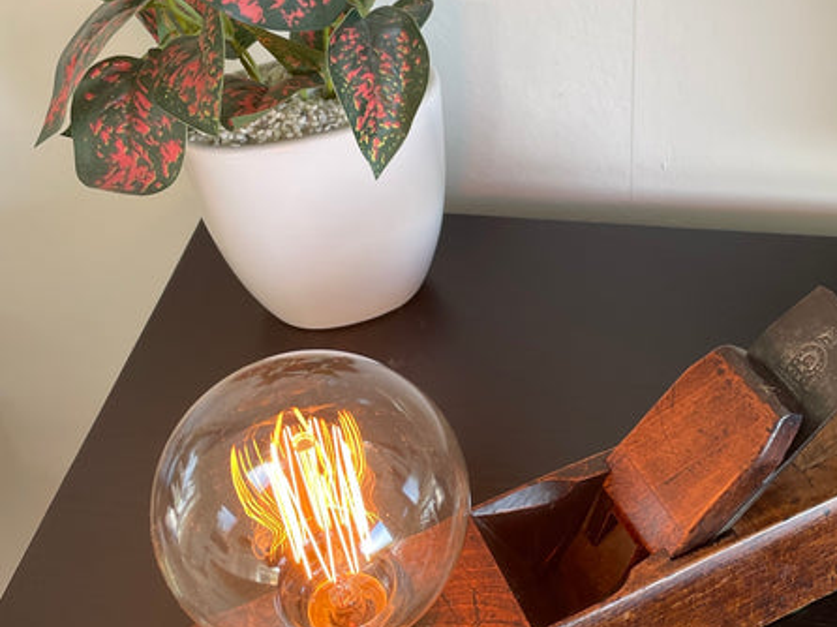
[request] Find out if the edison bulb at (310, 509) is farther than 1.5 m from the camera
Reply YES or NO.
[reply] NO.
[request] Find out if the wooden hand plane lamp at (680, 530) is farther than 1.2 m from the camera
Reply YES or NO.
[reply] NO.
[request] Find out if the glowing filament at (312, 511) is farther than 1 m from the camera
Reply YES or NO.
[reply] NO.
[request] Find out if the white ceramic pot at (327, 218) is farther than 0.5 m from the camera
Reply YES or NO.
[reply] YES.
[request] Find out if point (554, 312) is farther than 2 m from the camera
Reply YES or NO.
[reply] NO.
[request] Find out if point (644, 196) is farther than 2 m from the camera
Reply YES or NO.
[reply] NO.
